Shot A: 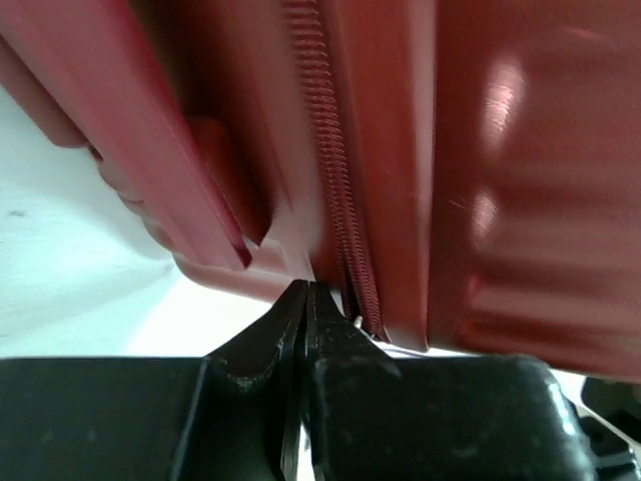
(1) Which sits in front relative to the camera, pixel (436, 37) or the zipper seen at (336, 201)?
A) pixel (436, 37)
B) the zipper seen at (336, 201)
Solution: A
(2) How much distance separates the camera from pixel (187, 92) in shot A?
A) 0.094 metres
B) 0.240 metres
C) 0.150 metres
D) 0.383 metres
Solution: A
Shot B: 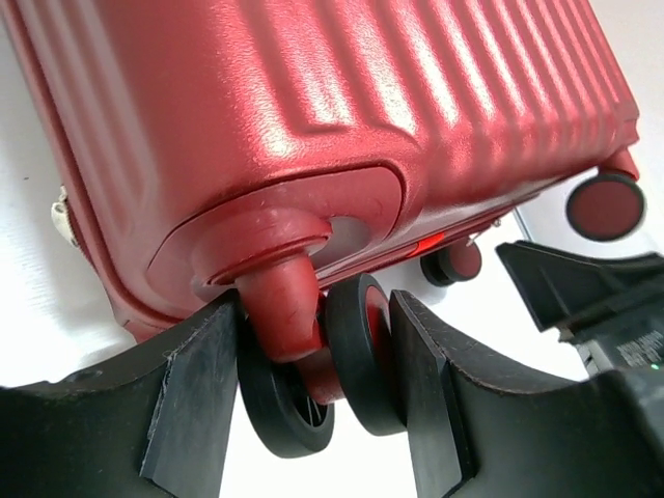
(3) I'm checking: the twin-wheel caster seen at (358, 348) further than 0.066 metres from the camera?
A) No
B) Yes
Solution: B
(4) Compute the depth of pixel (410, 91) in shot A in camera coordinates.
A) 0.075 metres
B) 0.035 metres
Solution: A
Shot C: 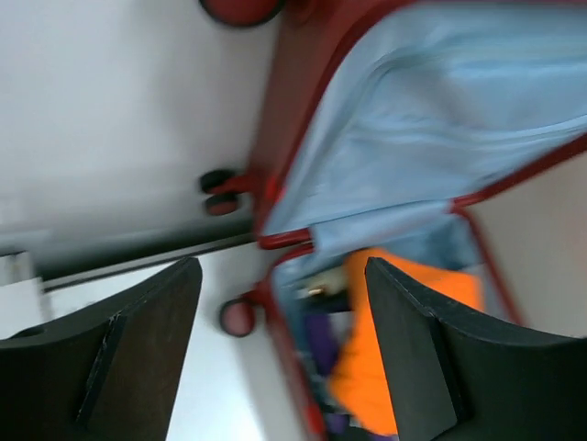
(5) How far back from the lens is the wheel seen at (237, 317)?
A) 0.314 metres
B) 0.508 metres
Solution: B
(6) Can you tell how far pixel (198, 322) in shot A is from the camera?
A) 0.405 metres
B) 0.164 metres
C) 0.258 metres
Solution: C
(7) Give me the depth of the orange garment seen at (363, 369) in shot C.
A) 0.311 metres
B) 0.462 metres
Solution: B
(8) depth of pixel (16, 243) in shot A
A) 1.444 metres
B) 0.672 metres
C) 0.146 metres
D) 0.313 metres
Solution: C
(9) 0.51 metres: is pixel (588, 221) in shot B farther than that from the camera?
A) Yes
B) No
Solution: B
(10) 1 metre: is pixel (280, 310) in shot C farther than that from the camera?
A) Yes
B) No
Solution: B
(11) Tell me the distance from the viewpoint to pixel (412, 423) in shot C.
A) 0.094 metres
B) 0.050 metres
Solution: A
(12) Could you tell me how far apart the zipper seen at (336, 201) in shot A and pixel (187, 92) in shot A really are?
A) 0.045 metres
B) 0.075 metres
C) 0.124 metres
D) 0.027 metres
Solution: A
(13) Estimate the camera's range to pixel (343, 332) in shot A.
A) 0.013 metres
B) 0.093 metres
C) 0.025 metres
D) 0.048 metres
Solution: B
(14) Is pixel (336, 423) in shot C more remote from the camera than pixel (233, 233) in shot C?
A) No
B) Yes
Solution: A
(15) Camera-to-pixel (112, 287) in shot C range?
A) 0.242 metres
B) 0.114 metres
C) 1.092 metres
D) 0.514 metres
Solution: D
